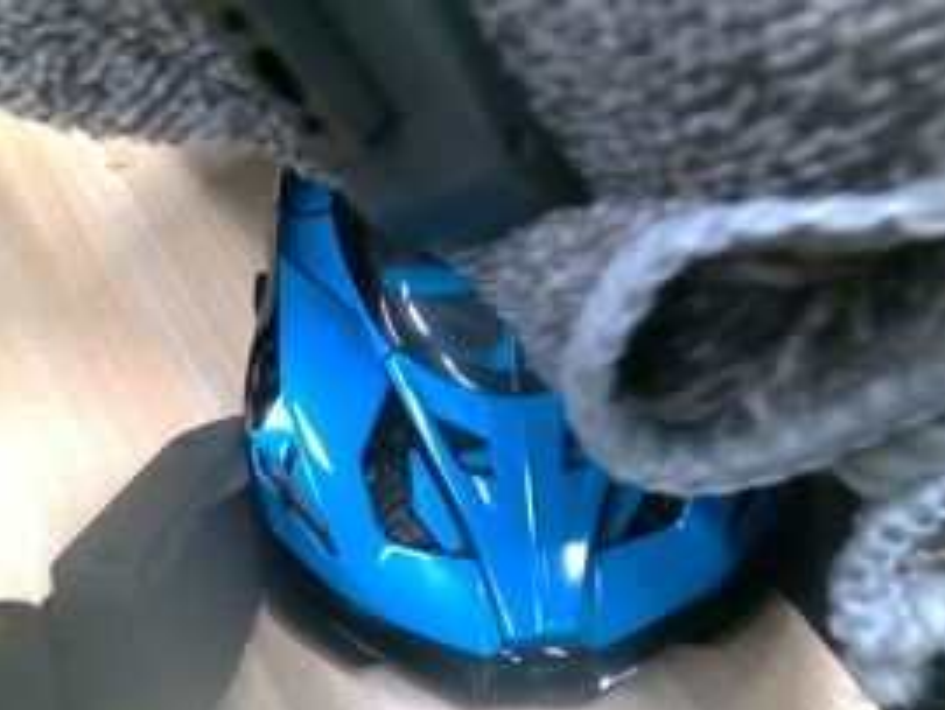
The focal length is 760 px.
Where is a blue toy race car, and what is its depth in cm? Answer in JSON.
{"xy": [484, 568], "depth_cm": 7.2}
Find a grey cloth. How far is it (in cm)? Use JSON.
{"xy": [855, 267], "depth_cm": 4.9}
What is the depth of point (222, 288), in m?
0.130
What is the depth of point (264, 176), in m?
0.143
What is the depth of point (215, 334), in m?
0.125
